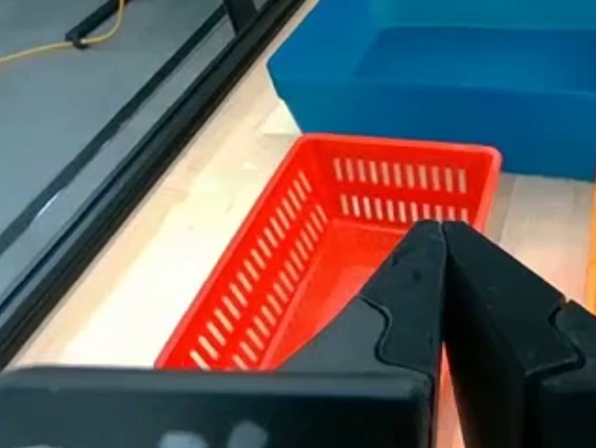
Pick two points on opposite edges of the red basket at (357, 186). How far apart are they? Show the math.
True size ≈ 15.3 cm
Edges: (174, 330), (445, 145)
Size in pixels = sqrt((445 - 174)^2 + (330 - 145)^2) = 328 px
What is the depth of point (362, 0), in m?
0.50
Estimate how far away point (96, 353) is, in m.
0.32
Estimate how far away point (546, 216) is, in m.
0.34
